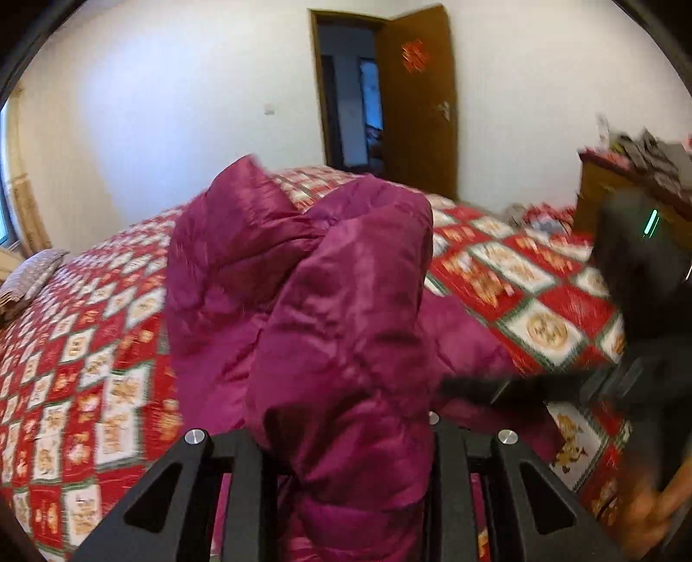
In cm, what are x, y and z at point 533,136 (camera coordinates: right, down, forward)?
(123.8, -107.6, 120.6)

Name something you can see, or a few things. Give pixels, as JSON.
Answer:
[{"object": "magenta puffer jacket", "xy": [312, 277]}, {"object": "red patterned bedspread", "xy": [87, 372]}]

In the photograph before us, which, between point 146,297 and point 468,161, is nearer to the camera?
point 146,297

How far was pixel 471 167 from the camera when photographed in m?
1.760

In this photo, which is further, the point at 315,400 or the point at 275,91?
the point at 275,91

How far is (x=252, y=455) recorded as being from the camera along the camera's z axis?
0.061 metres

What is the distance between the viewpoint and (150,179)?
143.5 cm

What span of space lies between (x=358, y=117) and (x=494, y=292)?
2841 millimetres

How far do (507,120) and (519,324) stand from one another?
74.05 inches

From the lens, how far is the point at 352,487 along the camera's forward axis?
0.192 feet

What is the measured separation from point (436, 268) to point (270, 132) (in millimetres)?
2164

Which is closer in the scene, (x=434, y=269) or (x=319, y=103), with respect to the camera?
(x=434, y=269)

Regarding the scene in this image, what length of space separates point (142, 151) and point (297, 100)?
1363 millimetres

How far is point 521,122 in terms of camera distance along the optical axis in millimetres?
1219

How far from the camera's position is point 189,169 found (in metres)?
1.605

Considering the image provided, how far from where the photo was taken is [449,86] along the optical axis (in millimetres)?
1487

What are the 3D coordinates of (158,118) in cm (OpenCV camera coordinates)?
(-140.8, -132.2, 124.1)

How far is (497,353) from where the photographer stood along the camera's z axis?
19.2 cm
